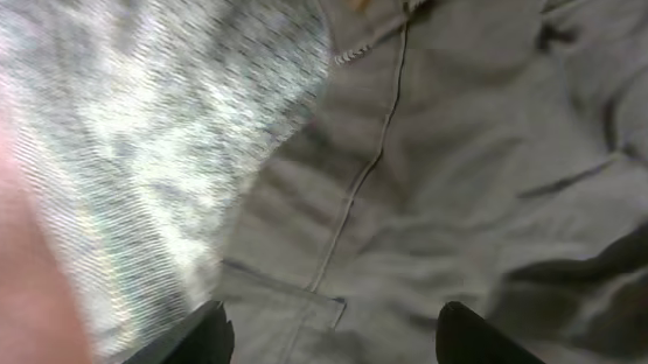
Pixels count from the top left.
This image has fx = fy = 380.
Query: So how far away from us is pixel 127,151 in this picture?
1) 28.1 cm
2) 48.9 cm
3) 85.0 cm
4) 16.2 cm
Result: 4)
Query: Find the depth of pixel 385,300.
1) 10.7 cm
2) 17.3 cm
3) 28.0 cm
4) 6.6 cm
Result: 2)
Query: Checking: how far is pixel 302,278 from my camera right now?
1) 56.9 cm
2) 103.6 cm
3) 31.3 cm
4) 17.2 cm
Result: 4)
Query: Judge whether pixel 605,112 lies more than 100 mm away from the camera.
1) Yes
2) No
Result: 1)
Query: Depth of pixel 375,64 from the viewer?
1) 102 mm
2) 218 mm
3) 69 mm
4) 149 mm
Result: 4)
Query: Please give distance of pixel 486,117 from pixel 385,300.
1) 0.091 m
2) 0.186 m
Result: 1)
